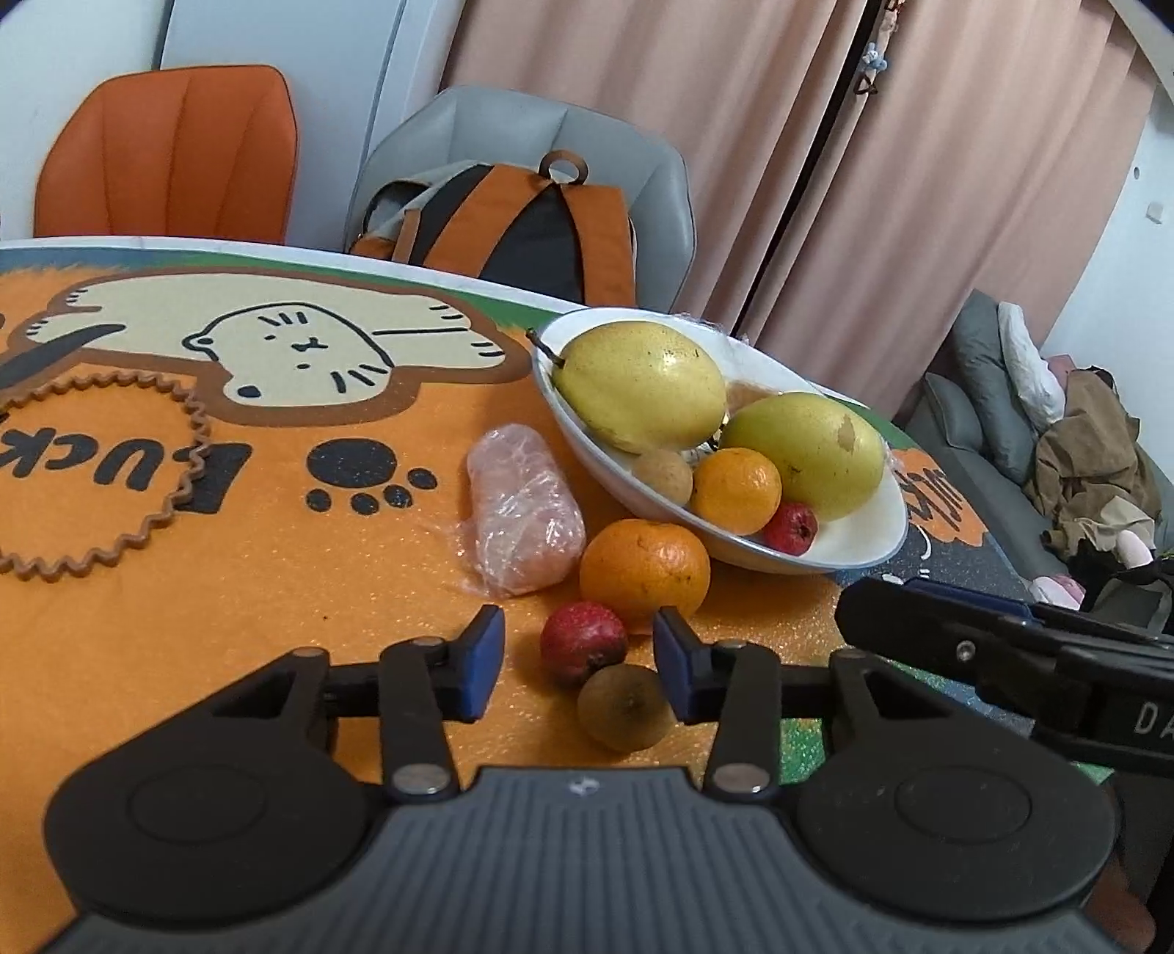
Would it be wrong to say the part of the white plate at (858, 541) is in the right half of the picture?

No.

If the white plate at (858, 541) were knocked straight sideways toward the closer of the photo's left and right edges, which edge would it head for, right or left?

Right.

